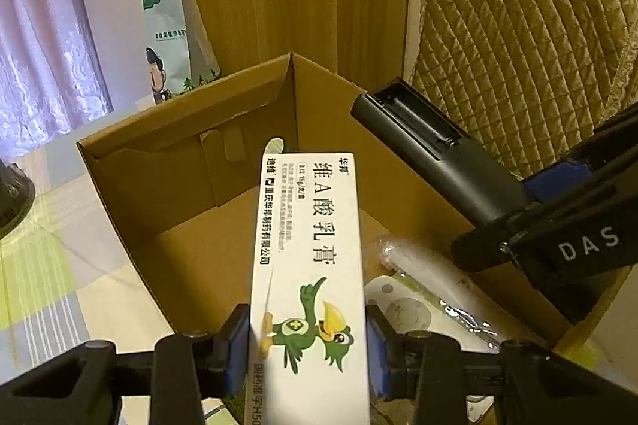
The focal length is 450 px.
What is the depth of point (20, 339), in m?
0.324
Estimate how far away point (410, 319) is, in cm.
28.9
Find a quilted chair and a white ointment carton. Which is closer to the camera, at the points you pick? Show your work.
Quilted chair: pixel (530, 46), depth ≈ 62.0 cm
White ointment carton: pixel (308, 267), depth ≈ 15.0 cm
Comparison: 15.0 < 62.0
Closer to the camera: white ointment carton
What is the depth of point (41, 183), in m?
0.478
